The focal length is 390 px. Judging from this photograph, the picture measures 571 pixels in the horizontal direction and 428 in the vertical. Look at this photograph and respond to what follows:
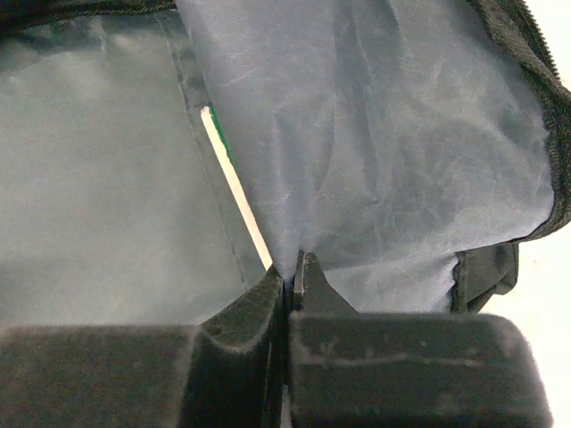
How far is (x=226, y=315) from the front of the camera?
86mm

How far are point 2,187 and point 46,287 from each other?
0.192 feet

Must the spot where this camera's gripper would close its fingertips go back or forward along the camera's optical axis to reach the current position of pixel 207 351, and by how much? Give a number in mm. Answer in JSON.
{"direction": "back", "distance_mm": 110}

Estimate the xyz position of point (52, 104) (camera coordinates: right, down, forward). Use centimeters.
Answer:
(-13.3, -6.3, 23.0)

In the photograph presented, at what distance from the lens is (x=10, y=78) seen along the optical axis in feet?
0.736

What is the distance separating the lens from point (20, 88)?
0.226m

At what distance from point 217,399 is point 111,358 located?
0.015m

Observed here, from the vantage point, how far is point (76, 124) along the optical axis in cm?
23.2

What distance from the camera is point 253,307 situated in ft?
0.293

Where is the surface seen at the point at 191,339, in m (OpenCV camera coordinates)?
(-0.008, 0.011, 0.035)

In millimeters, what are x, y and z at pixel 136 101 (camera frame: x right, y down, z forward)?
(-91, -69, 244)

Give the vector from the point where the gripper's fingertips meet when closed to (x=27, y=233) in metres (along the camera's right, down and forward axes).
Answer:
(-0.143, -0.008, 0.066)

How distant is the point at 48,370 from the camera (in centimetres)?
3.3

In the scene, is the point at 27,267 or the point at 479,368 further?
the point at 27,267

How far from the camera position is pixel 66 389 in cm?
3.2

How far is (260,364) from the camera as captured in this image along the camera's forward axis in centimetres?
5.1

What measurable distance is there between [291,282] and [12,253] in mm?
178

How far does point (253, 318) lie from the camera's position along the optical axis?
0.082 m

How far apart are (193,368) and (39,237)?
0.218m

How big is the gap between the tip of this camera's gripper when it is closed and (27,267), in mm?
156

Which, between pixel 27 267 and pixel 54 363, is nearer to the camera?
pixel 54 363

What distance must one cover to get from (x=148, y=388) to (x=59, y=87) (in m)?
0.250

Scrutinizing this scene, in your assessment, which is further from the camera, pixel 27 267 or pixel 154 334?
pixel 27 267

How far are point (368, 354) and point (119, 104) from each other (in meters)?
0.248
